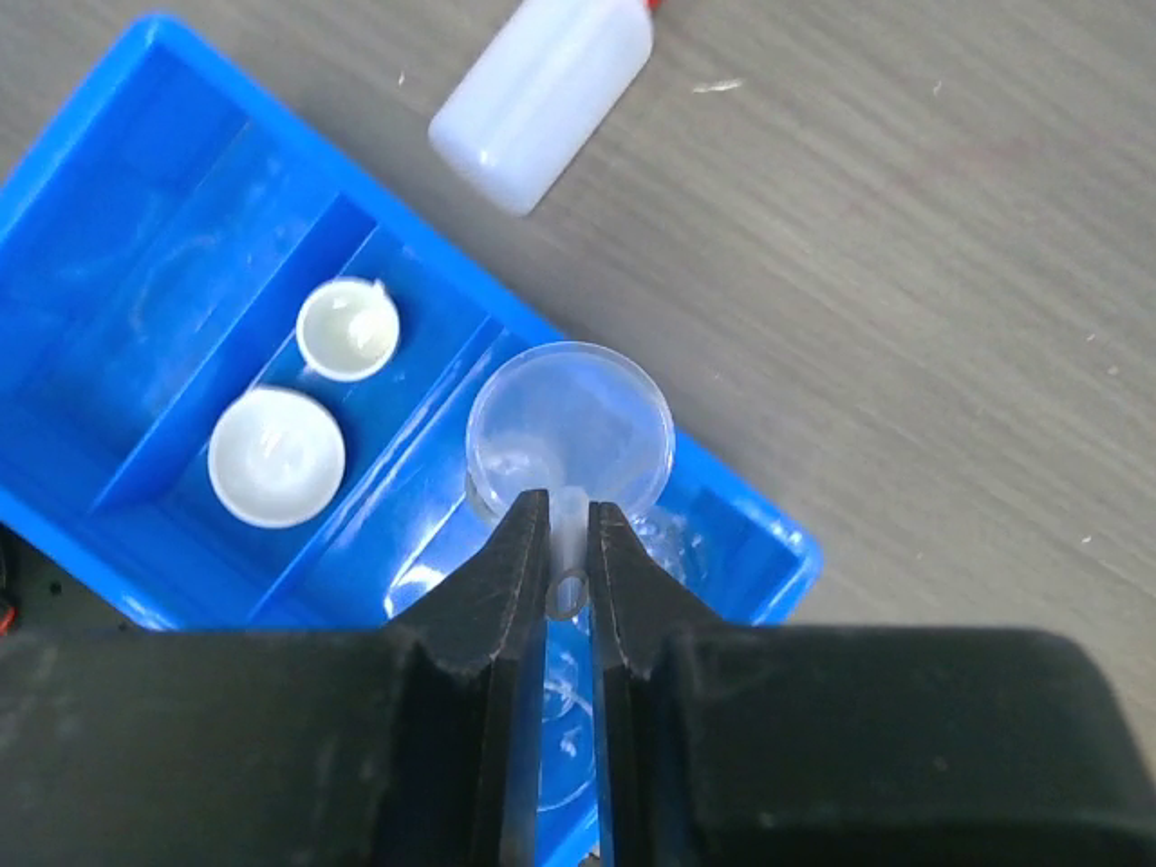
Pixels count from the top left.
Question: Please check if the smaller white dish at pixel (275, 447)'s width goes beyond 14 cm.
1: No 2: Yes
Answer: 1

